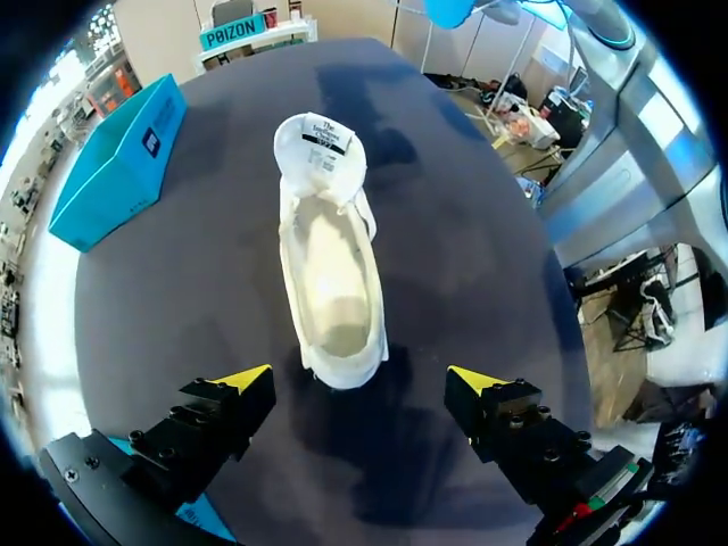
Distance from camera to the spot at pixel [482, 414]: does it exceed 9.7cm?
Nope
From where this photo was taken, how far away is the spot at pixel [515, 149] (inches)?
59.4
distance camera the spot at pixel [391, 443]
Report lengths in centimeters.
22.8
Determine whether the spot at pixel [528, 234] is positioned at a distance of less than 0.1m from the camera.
Nope
